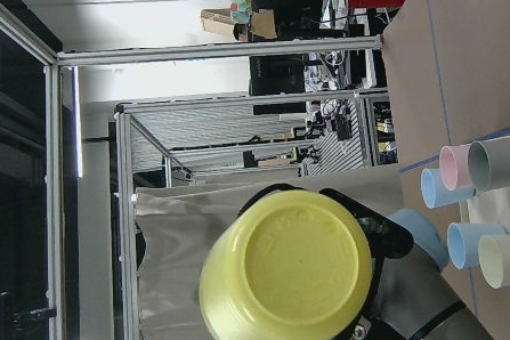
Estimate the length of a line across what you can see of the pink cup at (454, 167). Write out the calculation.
Physical size ≈ 7.0 cm
Edge pixels: (453, 146), (456, 188)
Size in pixels = √((456 - 453)² + (188 - 146)²) = 42 px
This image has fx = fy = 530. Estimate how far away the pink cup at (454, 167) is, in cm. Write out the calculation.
Depth = focal length · physical size / size in pixels = 530 · 7.0 / 42 = 88.3 cm
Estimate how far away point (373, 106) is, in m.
2.296
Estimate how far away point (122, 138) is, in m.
2.094
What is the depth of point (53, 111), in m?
1.382
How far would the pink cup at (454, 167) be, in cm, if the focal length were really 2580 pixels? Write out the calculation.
Depth = focal length · physical size / size in pixels = 2580 · 7.0 / 42 = 430.0 cm
